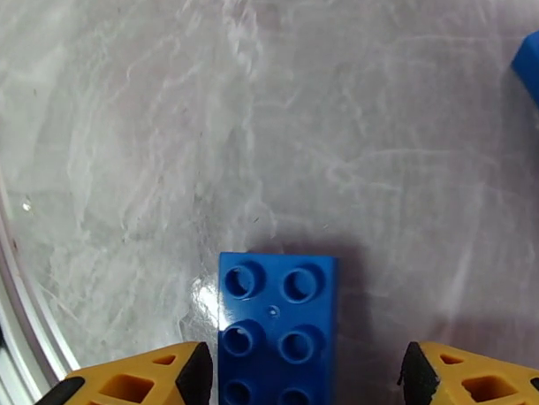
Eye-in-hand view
- How far ahead of the fingertips is the blue brick @ <277, 299>, measured along the gripper's pointing direction, in cm?
- 1.1 cm
- To aim at the blue brick @ <277, 299>, where should the TCP go, across and up or down, in cm?
- Left 0.9 cm, up 1.3 cm
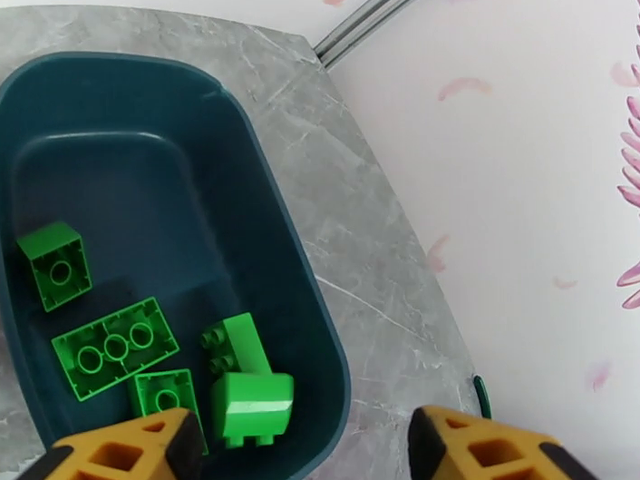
- How far ahead of the fingertips is the green lego @ <52, 249>, measured along the gripper's pointing direction, in cm?
- 7.2 cm
- To aim at the green lego @ <52, 249>, where should the TCP go, across and up or down, in cm?
- Left 12.2 cm, up 1.1 cm
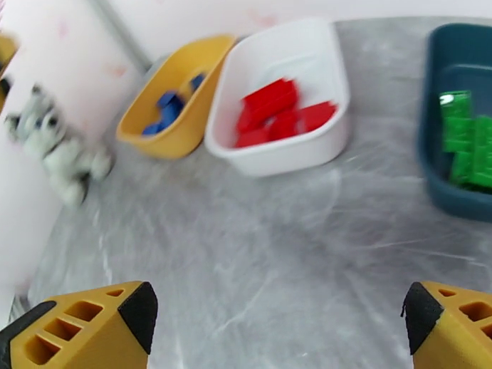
- How far ahead of the fingertips is the red lego @ <283, 127>, measured along the gripper's pointing direction, in cm?
- 27.2 cm
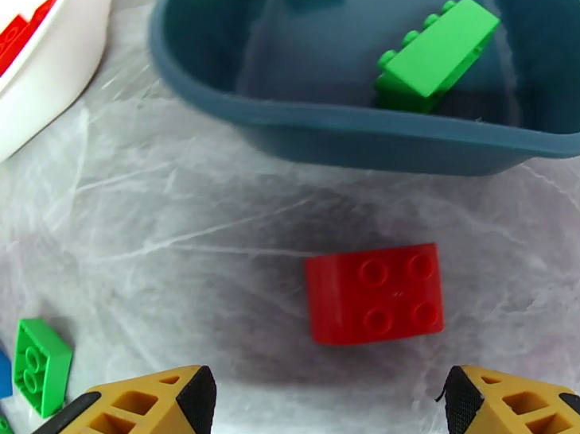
- How far ahead of the fingertips is the red lego @ <374, 296>, measured along the gripper's pointing direction, in cm?
- 2.7 cm
